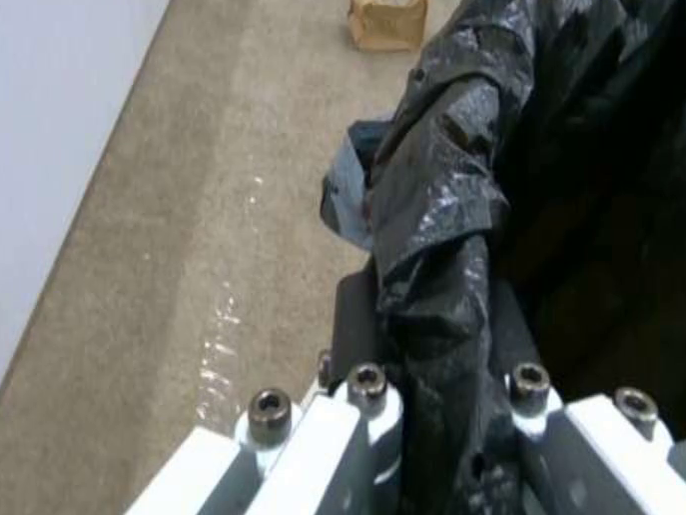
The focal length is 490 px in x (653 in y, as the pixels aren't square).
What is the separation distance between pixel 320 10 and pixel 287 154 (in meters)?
0.36

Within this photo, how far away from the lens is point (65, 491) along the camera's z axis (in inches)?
18.44

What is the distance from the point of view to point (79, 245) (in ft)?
2.04

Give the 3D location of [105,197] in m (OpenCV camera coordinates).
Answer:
(-0.314, -0.059, 0.668)

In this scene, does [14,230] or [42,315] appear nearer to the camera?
[14,230]

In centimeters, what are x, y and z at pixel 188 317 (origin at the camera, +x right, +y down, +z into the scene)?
(-18.0, 5.3, 58.4)

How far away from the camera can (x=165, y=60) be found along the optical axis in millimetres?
847

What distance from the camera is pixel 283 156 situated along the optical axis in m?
0.76

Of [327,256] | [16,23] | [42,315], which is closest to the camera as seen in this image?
[16,23]

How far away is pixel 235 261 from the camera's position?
638mm

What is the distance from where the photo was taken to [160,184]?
2.276 feet

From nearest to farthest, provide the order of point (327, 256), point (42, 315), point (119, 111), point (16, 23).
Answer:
point (16, 23) → point (42, 315) → point (327, 256) → point (119, 111)

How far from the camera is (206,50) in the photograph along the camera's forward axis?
0.88 meters

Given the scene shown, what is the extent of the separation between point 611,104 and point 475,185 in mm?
86

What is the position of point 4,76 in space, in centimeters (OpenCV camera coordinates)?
(-31.7, -12.7, 47.8)

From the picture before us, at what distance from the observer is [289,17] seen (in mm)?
972

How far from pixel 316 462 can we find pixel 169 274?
22.59 inches

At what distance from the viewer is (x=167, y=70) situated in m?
0.83

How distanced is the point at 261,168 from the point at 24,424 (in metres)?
0.38

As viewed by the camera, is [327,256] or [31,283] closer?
[31,283]

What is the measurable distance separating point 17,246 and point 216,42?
483 millimetres

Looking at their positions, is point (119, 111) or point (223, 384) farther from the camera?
point (119, 111)

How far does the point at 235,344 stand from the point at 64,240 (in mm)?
233
